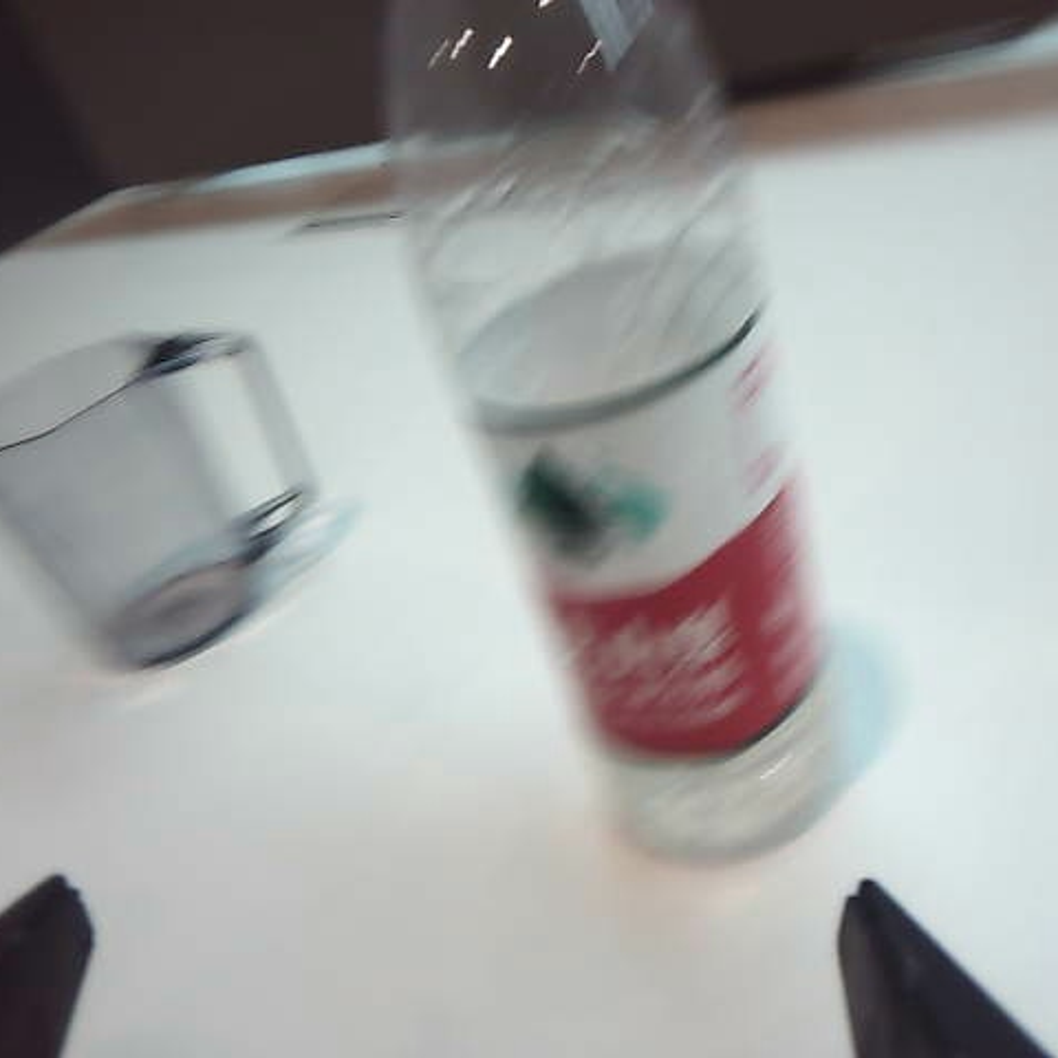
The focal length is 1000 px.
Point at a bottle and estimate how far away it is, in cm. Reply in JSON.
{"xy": [638, 488], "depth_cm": 18.0}
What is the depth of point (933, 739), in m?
0.25
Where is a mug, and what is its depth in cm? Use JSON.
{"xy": [142, 497], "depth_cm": 34.6}
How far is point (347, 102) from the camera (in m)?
0.88
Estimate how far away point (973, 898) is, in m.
0.22
